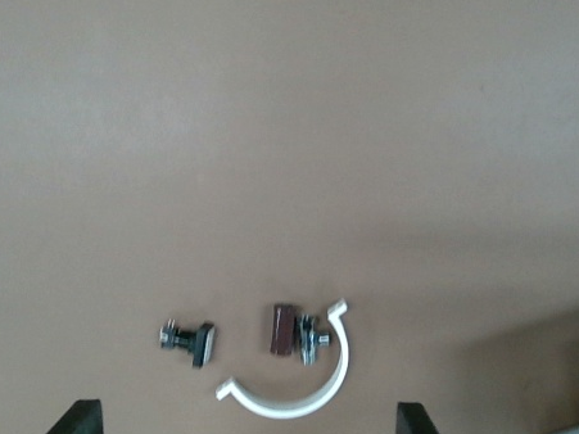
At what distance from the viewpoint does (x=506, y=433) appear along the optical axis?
651 mm

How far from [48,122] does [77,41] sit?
0.100 meters

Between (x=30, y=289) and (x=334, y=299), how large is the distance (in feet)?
1.246

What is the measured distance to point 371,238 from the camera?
61.5 centimetres

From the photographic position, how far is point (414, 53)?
59.2 centimetres

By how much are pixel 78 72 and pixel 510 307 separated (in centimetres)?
60.0

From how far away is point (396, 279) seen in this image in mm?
622

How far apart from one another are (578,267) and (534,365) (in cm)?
13.7

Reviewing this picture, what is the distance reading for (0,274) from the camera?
1.978ft

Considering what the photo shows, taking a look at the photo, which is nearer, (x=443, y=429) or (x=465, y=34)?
(x=465, y=34)

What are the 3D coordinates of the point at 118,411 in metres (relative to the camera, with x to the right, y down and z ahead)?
(-0.222, 0.253, 0.628)

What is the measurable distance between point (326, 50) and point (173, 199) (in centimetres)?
25.1

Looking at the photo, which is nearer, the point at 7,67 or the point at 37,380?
the point at 7,67

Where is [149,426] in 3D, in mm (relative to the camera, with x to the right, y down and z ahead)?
(-183, 274, 631)

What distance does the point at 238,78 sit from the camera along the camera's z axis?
1.930ft

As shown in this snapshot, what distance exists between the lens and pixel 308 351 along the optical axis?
610 mm

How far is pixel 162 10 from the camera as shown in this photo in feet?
1.892

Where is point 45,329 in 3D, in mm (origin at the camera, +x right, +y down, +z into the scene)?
(-308, 142, 613)

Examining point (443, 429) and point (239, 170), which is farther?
point (443, 429)

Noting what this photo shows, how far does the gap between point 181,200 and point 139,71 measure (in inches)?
6.21

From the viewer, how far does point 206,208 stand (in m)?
0.604
